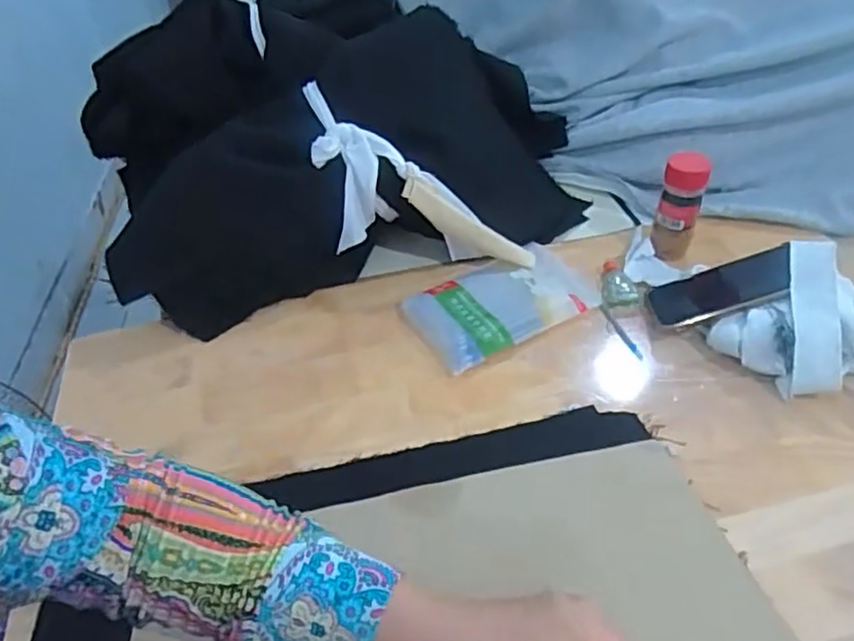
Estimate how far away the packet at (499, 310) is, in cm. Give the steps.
Opposite edges: (425, 341), (572, 269)
Real size: about 16.2 cm
Apparent size = sqrt((572 - 425)^2 + (341 - 269)^2) = 164 px
Focal length: about 660 px
Depth = focal length * real size / apparent size = 660 * 16.2 / 164 = 65.2 cm
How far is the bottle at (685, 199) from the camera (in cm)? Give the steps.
Opposite edges: (692, 151), (666, 261)
Real size: about 11.5 cm
Apparent size = sqrt((692 - 666)^2 + (261 - 151)^2) = 113 px
Depth = focal length * real size / apparent size = 660 * 11.5 / 113 = 67.2 cm
